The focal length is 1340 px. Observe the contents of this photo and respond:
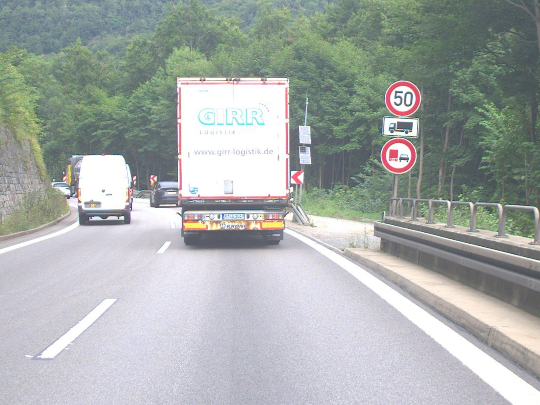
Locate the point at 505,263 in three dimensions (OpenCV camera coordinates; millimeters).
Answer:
(2756, 710, 15606)

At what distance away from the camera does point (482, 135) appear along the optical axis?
212 feet

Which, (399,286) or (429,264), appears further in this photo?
(429,264)

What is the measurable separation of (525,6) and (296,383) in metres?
23.7

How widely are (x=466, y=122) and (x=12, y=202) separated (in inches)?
1075

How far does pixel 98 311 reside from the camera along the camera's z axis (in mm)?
15959

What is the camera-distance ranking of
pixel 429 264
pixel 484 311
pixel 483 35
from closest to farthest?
pixel 484 311 < pixel 429 264 < pixel 483 35

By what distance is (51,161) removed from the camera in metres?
67.4

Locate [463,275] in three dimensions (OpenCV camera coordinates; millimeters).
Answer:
(2769, 1029, 19101)

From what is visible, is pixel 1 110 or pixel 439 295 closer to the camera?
pixel 439 295

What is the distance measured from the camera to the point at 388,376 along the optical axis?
10.6 meters

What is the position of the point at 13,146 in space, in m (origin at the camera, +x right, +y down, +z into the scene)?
(-9.38, -2.03, 48.95)

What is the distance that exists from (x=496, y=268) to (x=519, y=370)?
15.8ft

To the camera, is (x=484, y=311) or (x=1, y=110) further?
(x=1, y=110)

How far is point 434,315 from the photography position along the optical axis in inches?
605

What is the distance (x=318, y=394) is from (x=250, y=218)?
2043cm

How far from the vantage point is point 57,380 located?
10.5m

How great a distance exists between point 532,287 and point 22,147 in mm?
39941

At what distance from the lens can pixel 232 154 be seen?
29.7 metres

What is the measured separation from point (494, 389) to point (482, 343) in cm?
279

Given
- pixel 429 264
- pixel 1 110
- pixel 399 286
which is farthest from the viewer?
pixel 1 110

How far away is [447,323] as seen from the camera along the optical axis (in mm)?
14342

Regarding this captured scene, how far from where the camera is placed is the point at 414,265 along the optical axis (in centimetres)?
2220
